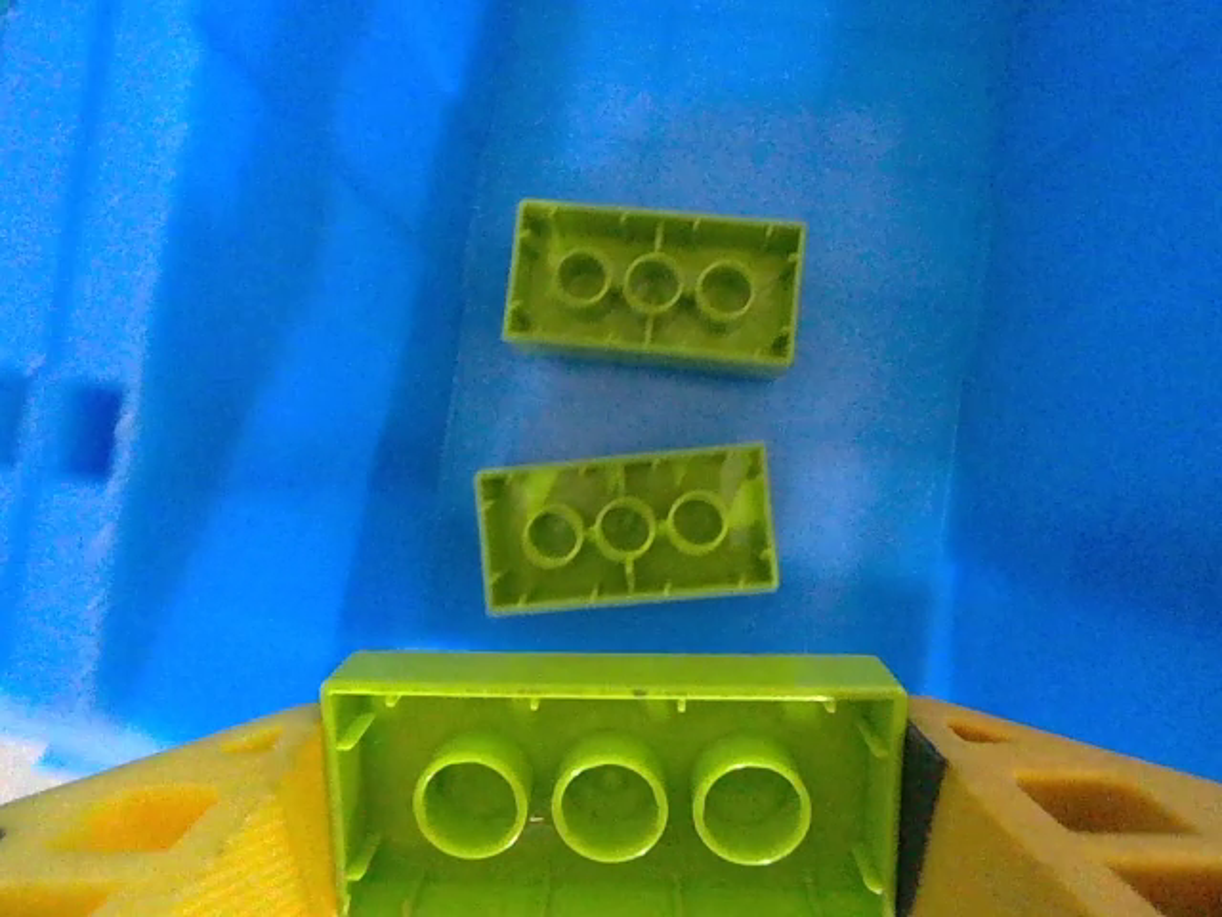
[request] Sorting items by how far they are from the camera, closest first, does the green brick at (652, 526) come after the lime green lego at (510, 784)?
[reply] Yes.
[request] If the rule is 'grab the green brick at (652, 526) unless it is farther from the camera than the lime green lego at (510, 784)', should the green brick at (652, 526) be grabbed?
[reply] No.
